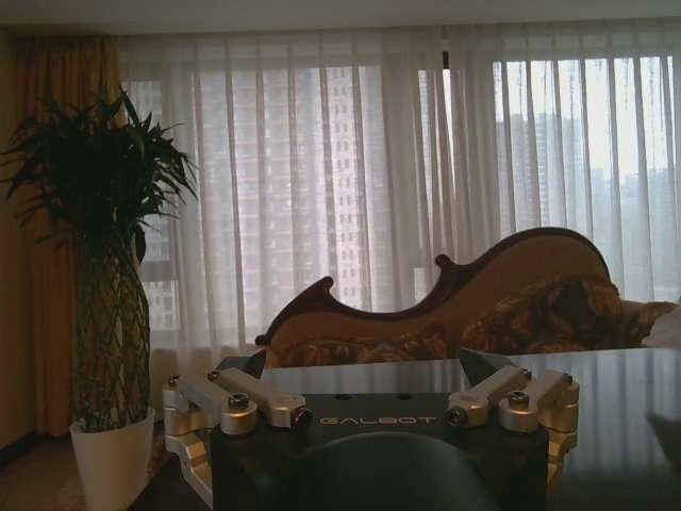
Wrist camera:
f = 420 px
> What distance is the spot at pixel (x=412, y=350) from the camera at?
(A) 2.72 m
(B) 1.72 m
(B)
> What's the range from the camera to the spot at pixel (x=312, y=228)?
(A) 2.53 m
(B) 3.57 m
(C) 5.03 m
(A)
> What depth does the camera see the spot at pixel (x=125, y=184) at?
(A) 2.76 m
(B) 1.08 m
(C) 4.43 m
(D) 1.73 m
(D)
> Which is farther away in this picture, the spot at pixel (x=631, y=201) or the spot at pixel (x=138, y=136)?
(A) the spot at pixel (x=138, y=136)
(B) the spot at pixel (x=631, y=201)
(B)
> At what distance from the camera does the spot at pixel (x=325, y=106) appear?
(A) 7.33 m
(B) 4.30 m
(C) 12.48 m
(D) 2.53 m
(D)
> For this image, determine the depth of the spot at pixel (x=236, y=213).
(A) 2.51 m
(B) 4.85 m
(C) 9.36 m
(A)
